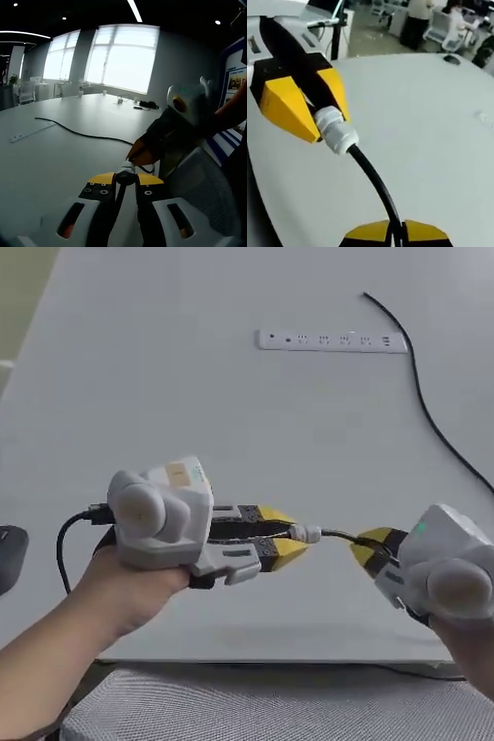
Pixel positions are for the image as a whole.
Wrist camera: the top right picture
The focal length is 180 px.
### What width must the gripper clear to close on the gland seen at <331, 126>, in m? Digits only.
0.02

